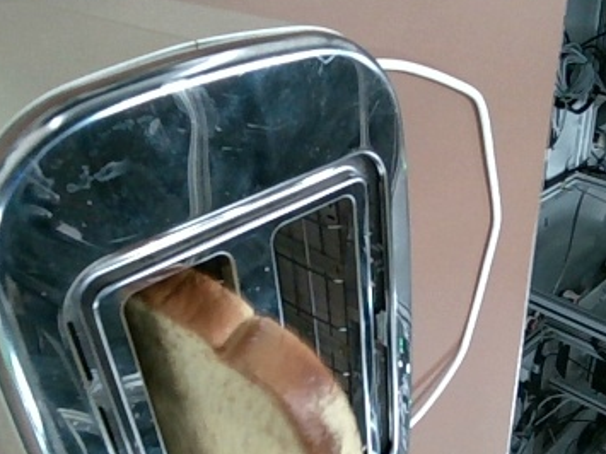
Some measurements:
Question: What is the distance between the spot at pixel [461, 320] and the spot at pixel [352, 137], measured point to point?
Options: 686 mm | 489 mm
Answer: 489 mm

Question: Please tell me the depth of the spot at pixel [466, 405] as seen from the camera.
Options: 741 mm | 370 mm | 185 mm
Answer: 741 mm

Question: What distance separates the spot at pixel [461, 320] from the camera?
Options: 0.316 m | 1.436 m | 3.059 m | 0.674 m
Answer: 0.674 m

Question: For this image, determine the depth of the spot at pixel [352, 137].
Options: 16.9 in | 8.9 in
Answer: 8.9 in

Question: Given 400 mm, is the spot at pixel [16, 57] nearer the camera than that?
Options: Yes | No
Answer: Yes

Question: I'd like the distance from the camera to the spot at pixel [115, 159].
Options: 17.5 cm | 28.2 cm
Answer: 17.5 cm

